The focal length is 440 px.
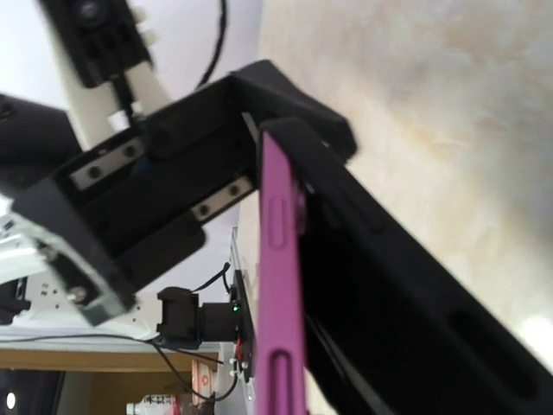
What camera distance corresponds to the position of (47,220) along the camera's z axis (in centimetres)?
14.6

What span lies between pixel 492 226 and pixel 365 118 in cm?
13.4

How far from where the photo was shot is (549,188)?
13.0cm

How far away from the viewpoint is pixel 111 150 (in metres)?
0.201

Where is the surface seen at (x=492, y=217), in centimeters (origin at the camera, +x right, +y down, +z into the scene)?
(8.4, 0.4, 15.8)

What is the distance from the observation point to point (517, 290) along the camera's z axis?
14.3 centimetres

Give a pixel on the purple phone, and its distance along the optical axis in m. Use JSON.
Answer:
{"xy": [281, 285], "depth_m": 0.074}

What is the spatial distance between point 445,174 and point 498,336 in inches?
5.47

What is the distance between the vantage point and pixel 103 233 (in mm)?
198

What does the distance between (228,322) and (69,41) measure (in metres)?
0.545

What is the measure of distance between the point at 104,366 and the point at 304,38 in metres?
1.731

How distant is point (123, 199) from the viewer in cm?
20.0

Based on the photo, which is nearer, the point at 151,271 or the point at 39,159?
the point at 151,271

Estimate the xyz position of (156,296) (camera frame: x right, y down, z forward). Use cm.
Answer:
(-16.8, 13.0, 62.3)

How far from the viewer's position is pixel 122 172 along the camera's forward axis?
0.205 m

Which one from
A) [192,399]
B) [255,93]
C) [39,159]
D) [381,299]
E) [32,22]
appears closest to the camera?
[381,299]

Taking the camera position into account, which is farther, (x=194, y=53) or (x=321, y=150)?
(x=194, y=53)

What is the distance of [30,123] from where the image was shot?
0.784 ft
